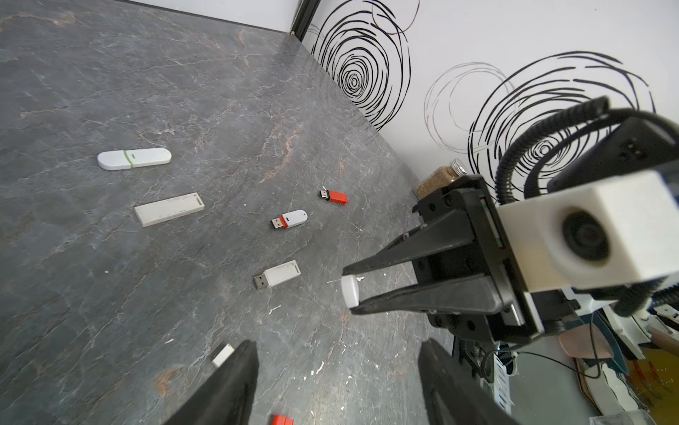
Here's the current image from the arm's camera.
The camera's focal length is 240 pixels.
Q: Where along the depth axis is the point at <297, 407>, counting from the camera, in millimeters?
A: About 218 mm.
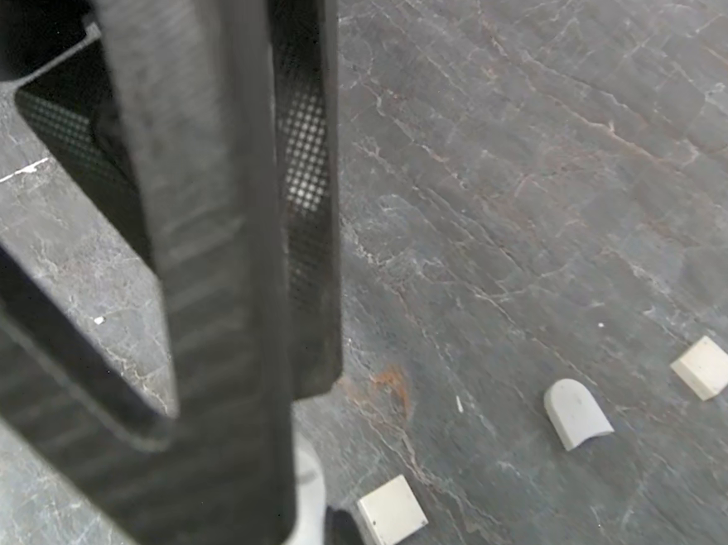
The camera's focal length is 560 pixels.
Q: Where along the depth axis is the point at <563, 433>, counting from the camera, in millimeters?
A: About 224 mm.
